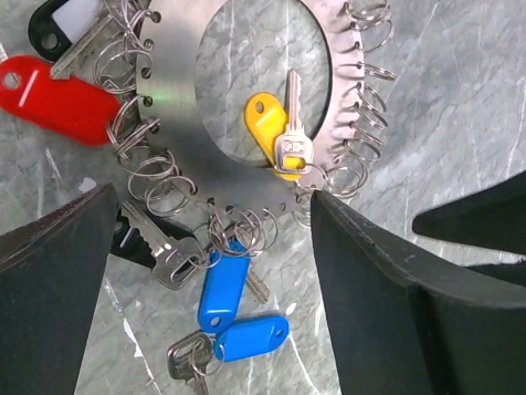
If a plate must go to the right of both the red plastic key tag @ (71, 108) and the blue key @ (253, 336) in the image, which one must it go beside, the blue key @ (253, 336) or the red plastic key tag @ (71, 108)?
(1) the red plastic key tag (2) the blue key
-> 2
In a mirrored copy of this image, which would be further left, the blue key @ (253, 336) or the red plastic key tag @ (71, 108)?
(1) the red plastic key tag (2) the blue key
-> 2
